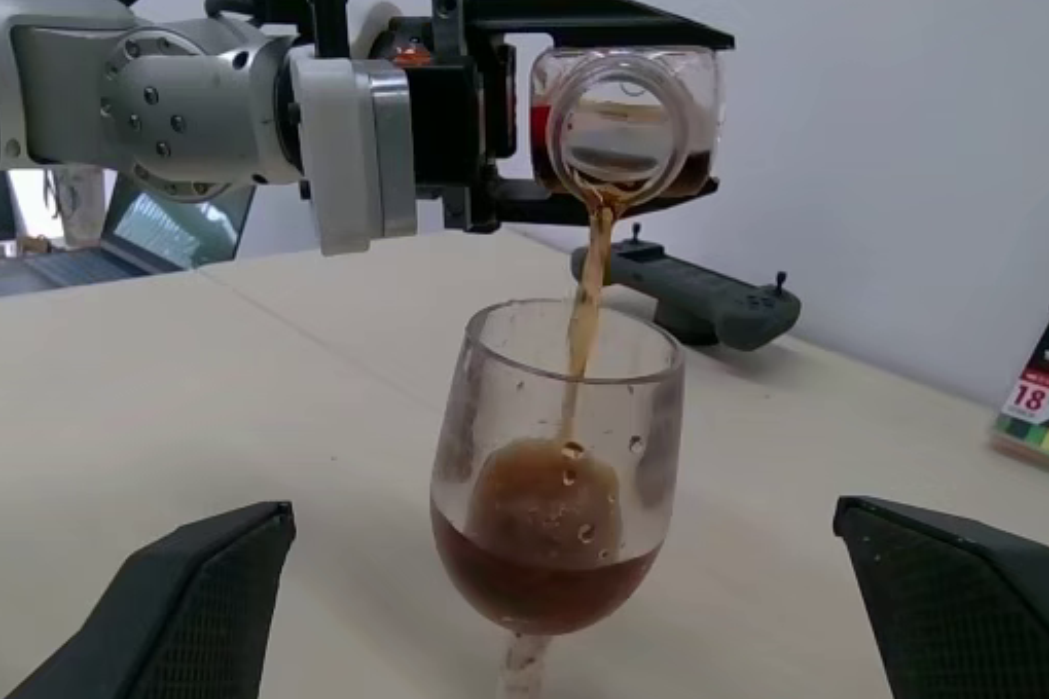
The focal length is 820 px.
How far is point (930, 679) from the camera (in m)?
0.08
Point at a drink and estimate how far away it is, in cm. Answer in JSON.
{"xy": [533, 562], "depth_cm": 22.6}
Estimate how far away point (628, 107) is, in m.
0.24
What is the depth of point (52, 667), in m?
0.07
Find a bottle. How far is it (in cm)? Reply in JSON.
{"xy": [626, 120], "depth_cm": 23.7}
